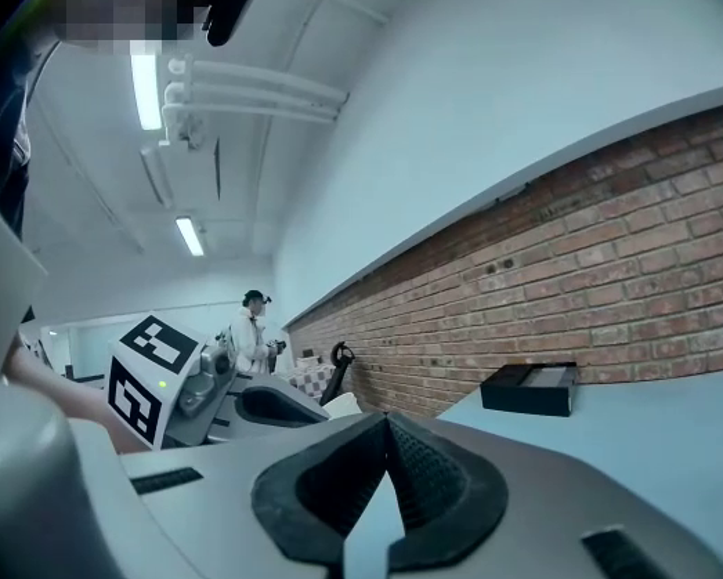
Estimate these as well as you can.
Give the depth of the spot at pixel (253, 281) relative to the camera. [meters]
It's about 4.504 m away.
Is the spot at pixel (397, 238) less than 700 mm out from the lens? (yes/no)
no
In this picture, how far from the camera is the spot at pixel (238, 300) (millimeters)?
The depth is 4254 mm.
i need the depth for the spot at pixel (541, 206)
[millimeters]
That's 510 mm.
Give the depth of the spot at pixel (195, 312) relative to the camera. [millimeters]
3758 mm or so.
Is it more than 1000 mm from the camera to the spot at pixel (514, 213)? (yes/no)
no
